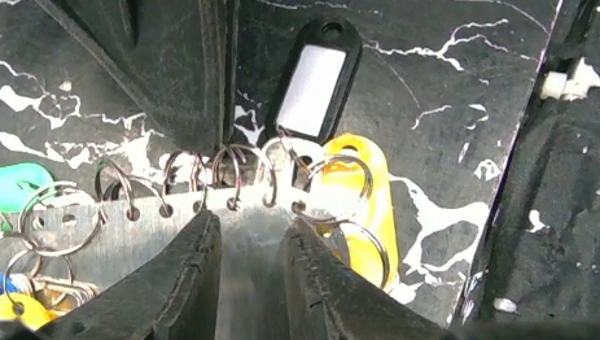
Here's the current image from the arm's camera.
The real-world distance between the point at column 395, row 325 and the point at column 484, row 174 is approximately 0.101 m.
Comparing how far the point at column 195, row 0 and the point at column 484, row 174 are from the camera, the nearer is the point at column 195, row 0.
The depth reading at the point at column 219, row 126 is 0.154 m.
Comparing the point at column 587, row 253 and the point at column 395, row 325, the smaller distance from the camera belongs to the point at column 395, row 325.
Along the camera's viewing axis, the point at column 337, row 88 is 0.179 m out.
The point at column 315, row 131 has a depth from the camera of 0.176 m.
